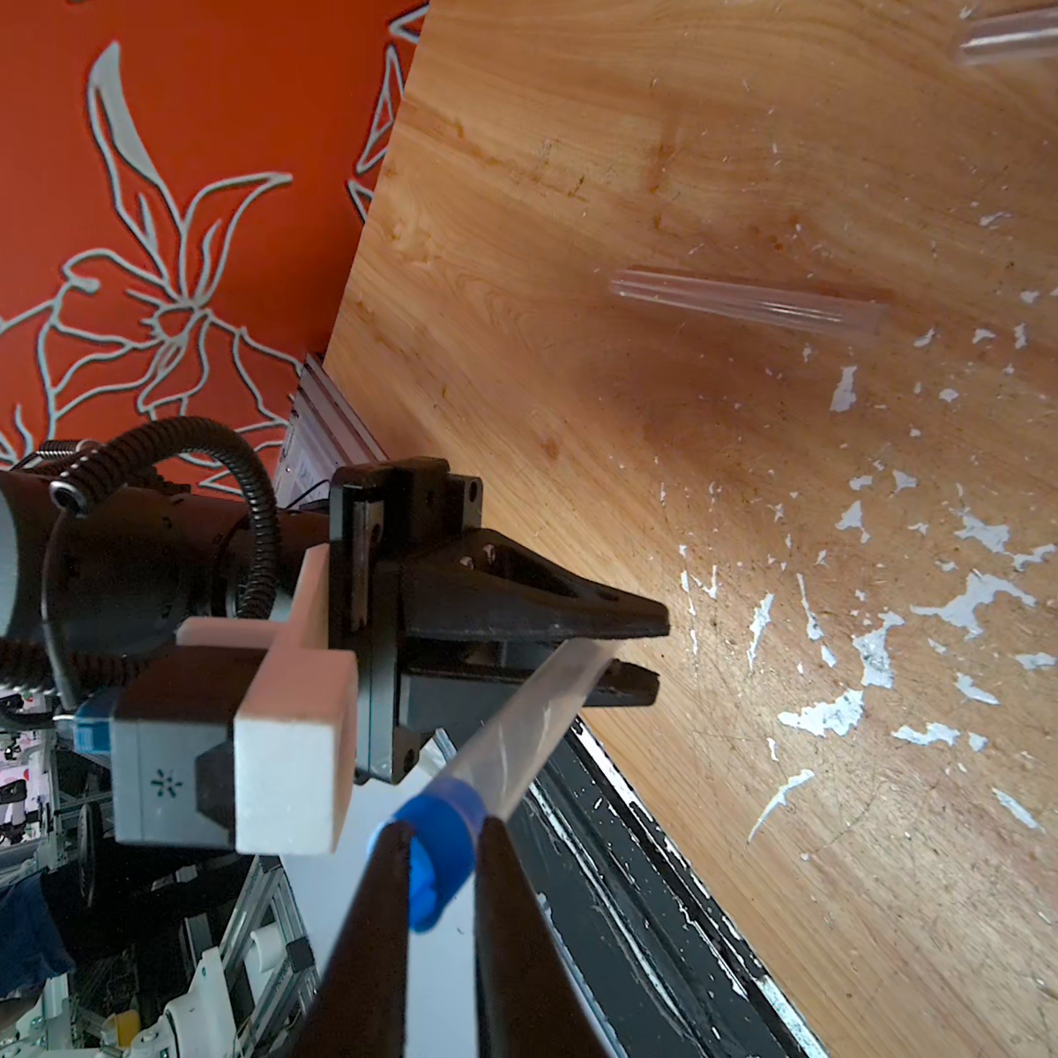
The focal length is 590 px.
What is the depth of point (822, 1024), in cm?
26.8
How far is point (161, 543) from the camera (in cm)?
17.8
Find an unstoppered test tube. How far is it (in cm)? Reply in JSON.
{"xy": [743, 302], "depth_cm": 29.3}
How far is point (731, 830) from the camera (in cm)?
30.0
